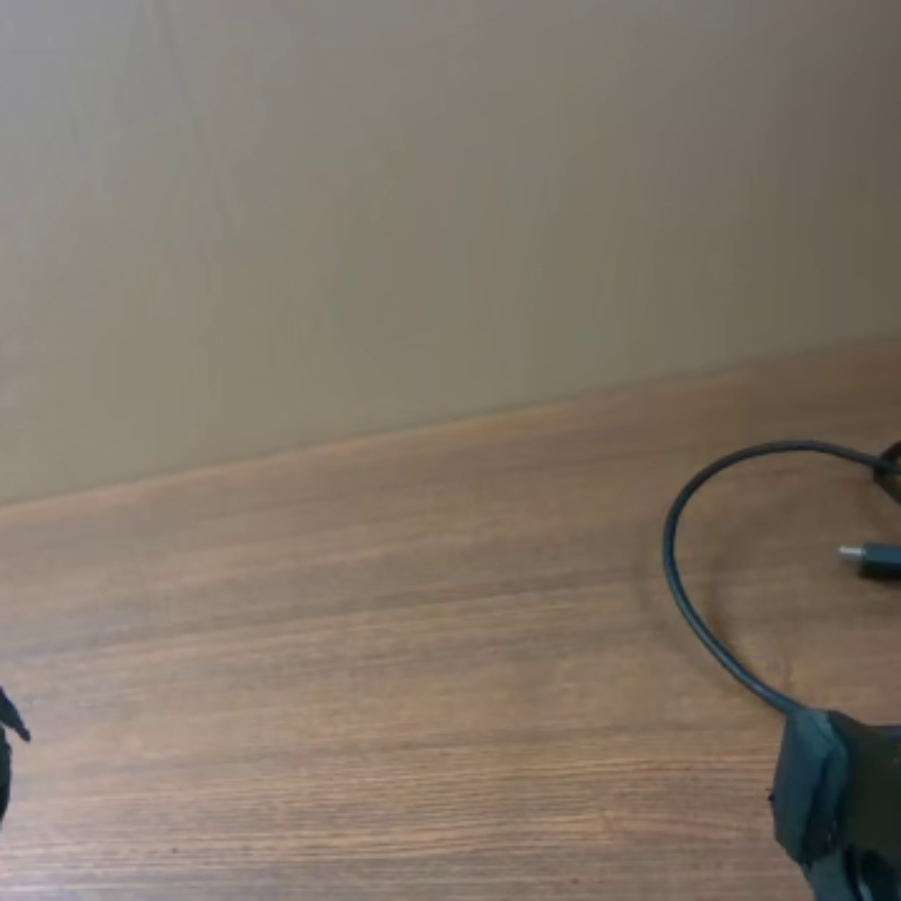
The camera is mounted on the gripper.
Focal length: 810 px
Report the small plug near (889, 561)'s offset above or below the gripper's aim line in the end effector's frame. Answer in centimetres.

Move the gripper 12 centimetres down.

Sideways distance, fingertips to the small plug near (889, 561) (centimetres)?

Best guess: 21 centimetres right.

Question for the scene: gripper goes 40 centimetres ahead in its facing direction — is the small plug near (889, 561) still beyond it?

Nope

